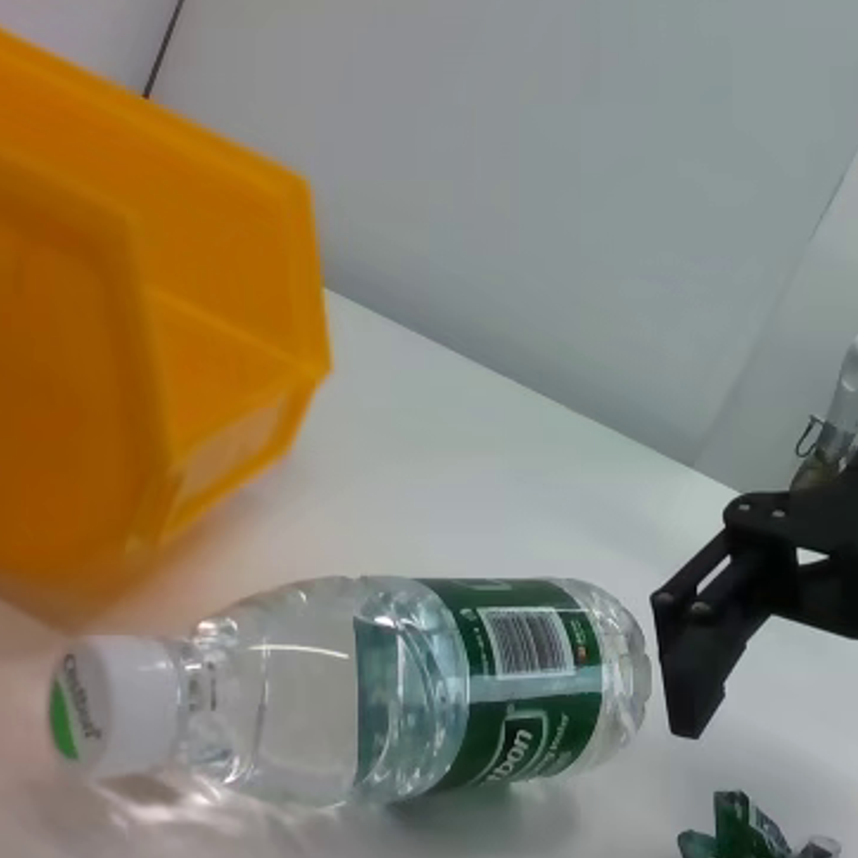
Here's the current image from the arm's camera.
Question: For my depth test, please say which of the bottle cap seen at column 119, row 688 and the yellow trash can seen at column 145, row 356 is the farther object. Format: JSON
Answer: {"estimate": "yellow trash can"}

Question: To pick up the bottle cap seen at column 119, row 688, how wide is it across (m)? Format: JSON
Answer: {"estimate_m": 0.031}

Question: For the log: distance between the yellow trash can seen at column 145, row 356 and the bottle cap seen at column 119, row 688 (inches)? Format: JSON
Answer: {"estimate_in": 3.9}

